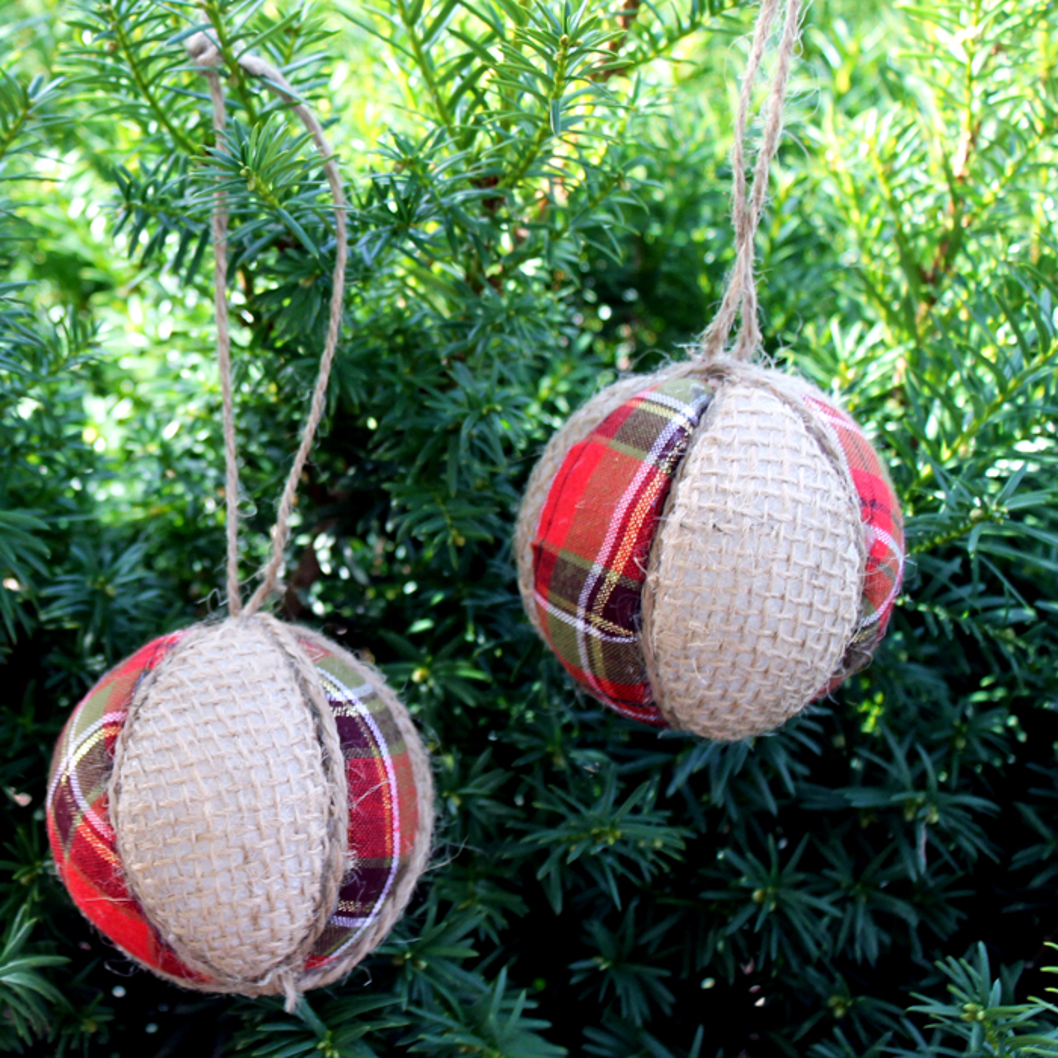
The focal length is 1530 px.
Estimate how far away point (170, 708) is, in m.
0.307
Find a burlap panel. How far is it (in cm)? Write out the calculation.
Position in the image: (750, 566)
Edge pixels: (732, 738), (774, 372)
Apparent span = sqrt((774 - 732)^2 + (738 - 372)^2) = 368 px
Actual span ≈ 7.4 cm
Distance = focal length * actual span / apparent span = 1530 * 7.4 / 368 = 30.8 cm
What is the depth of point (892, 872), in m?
0.371
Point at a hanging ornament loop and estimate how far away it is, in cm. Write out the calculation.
Position in the image: (222, 327)
Edge pixels: (259, 59), (259, 608)
Apparent span = 608 - 59 = 549 px
Actual span ≈ 12.0 cm
Distance = focal length * actual span / apparent span = 1530 * 12.0 / 549 = 33.4 cm
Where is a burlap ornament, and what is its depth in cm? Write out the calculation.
Position in the image: (244, 751)
Edge pixels: (236, 986), (266, 64)
Apparent span = sqrt((266 - 236)^2 + (986 - 64)^2) = 922 px
Actual span ≈ 18.7 cm
Distance = focal length * actual span / apparent span = 1530 * 18.7 / 922 = 31.0 cm
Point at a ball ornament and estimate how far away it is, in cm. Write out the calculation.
Position in the image: (709, 547)
Edge pixels: (516, 547), (903, 547)
Apparent span = 903 - 516 = 387 px
Actual span ≈ 8.0 cm
Distance = focal length * actual span / apparent span = 1530 * 8.0 / 387 = 31.6 cm
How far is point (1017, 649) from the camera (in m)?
0.395
